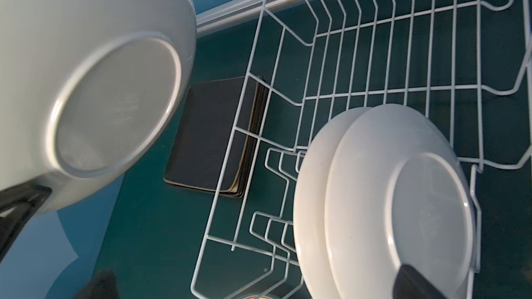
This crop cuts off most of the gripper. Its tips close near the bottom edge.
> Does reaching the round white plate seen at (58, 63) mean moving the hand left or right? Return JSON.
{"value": "left"}
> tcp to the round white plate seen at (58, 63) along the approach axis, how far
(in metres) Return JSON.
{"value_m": 0.094}
